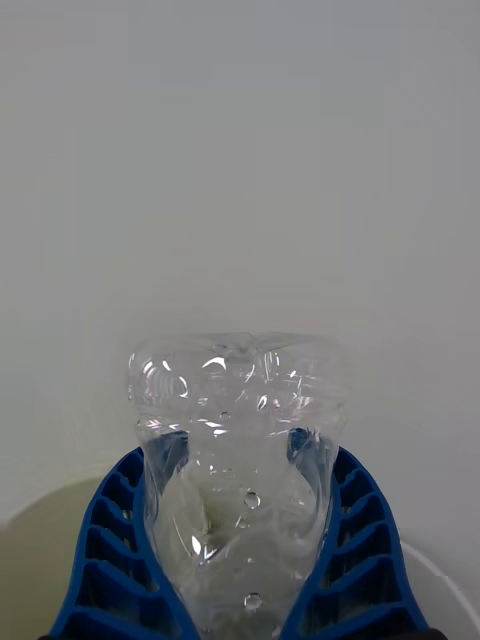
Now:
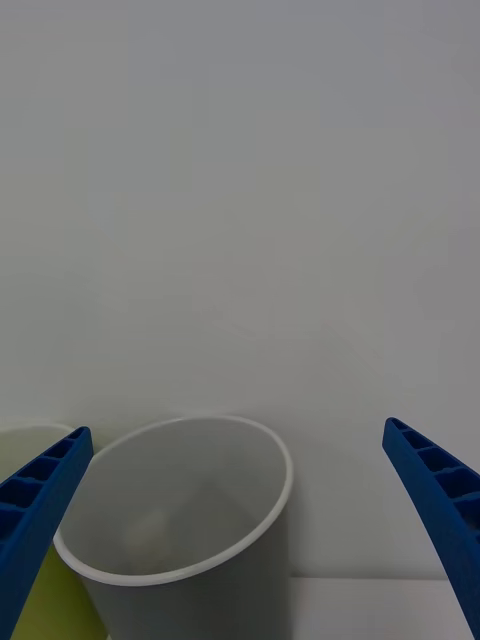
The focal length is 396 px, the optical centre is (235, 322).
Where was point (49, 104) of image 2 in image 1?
[237, 122]
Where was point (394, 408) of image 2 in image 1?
out of view
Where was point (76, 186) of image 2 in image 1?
[251, 224]
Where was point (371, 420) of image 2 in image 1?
out of view
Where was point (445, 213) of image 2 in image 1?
out of view
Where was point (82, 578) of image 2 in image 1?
out of view
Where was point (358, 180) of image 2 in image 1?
out of view
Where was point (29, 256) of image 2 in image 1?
[179, 294]
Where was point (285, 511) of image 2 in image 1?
out of view
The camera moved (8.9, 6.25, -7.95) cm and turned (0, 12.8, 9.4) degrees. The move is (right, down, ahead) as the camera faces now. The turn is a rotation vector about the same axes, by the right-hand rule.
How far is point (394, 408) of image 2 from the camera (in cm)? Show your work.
In image 1: out of view, so can't triangulate
Depth ~ 40.6 cm
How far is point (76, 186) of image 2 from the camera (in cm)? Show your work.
In image 1: (251, 224)
Lens distortion: small
Corrected for the turn = (251, 224) rotated by (0, -12.8, -9.4) degrees = (145, 228)
Parallax in x = 145 - 76 = 69 px
Pixels from centre = 145 - 235 = -90 px
Depth = (focal length * move right - pixels from centre * move ahead) / parallax = (396 * 8.9 - (-90) * (-7.95)) / 69 = (3524.4 - 715.5) / 69 = 2808.9 / 69 = 40.7 cm
